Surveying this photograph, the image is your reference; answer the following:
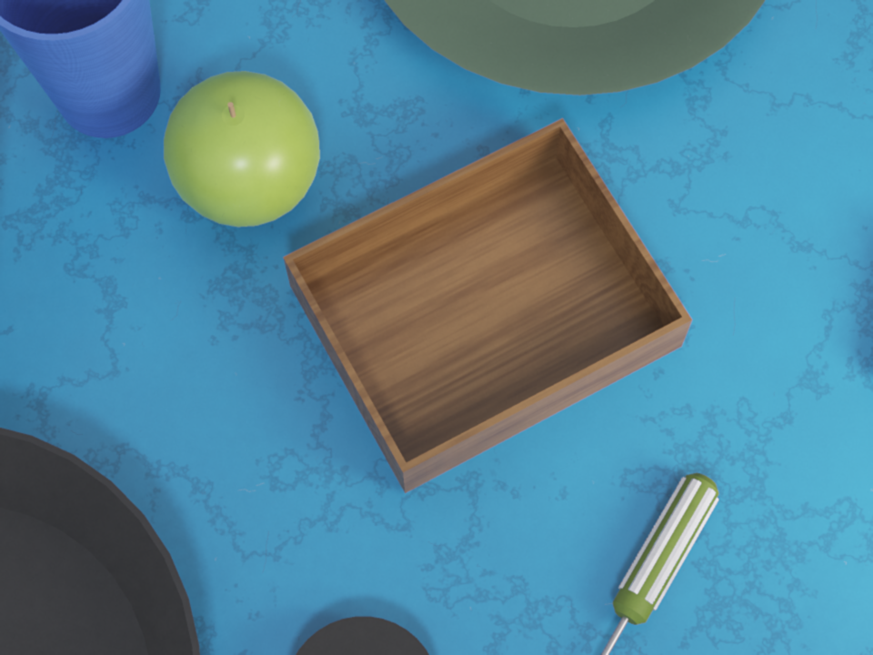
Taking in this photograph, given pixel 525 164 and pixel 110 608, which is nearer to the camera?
pixel 110 608

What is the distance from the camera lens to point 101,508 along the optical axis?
0.709 meters

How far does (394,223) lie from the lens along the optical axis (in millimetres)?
767

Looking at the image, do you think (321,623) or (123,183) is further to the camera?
(123,183)

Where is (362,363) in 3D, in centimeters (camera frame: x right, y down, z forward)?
(-3.5, 1.7, 76.1)

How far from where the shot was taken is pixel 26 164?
0.802 m

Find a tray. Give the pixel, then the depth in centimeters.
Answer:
(486, 303), 77.2 centimeters

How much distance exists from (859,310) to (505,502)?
194mm

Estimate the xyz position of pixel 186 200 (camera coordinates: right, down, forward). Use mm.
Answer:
(-117, -59, 758)

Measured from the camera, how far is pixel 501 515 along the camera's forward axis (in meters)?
0.739

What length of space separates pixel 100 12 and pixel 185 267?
0.439 feet

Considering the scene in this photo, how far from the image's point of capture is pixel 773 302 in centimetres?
77.4

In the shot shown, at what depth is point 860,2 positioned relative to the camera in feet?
2.729

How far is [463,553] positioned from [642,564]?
0.081m

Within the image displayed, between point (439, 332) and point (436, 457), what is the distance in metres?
0.075

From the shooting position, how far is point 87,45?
0.708m

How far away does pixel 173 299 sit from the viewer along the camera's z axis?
777 millimetres

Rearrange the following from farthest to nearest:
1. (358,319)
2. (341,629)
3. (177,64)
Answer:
(177,64) → (358,319) → (341,629)
